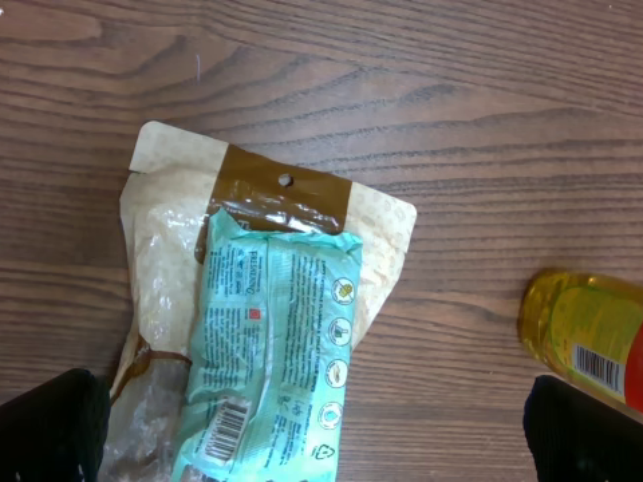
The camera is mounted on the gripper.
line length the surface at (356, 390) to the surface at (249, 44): 20 cm
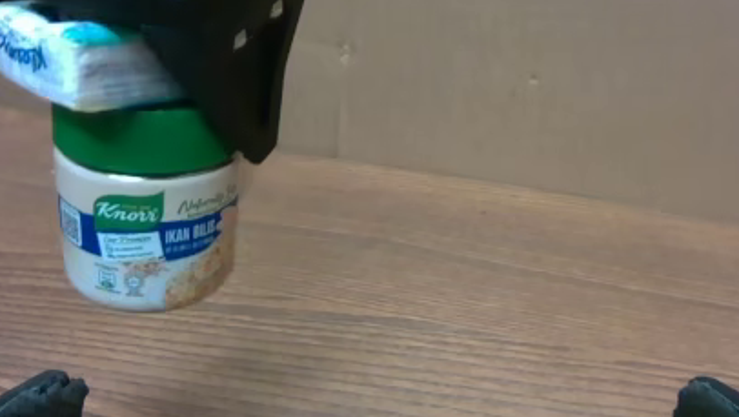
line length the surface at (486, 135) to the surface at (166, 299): 44 cm
